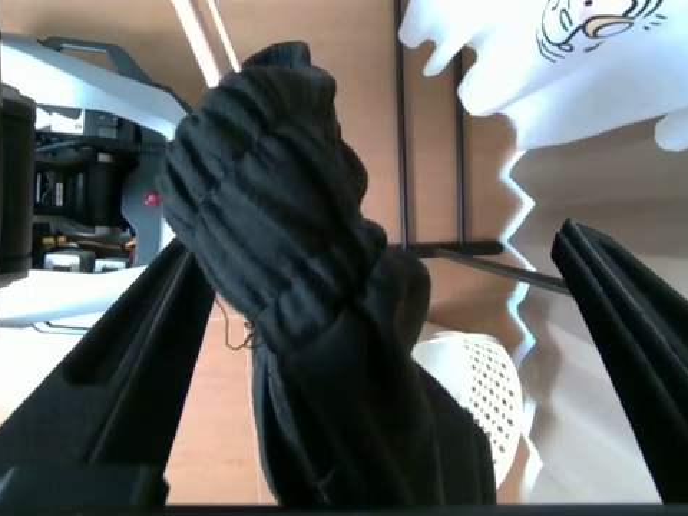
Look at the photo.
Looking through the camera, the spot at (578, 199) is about 1.09m away.
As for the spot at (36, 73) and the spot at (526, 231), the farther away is the spot at (526, 231).
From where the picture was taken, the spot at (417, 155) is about 1.26m away.
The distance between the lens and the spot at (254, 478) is 1.28m.
